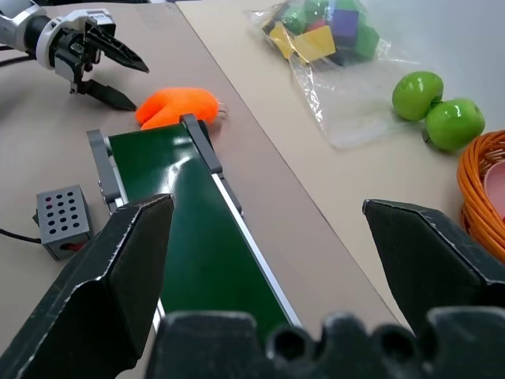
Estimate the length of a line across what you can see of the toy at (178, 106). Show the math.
Actual size: about 10.5 cm
Edge pixels: (137, 110), (217, 103)
Size in pixels = sqrt((217 - 137)^2 + (110 - 103)^2) = 80 px
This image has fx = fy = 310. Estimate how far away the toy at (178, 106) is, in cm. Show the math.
Distance = focal length * actual size / size in pixels = 310 * 10.5 / 80 = 40.7 cm
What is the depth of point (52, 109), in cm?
41.2
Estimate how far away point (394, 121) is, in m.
0.501
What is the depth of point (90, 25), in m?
0.372
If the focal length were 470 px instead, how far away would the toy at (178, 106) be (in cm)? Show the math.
Distance = focal length * actual size / size in pixels = 470 * 10.5 / 80 = 61.7 cm
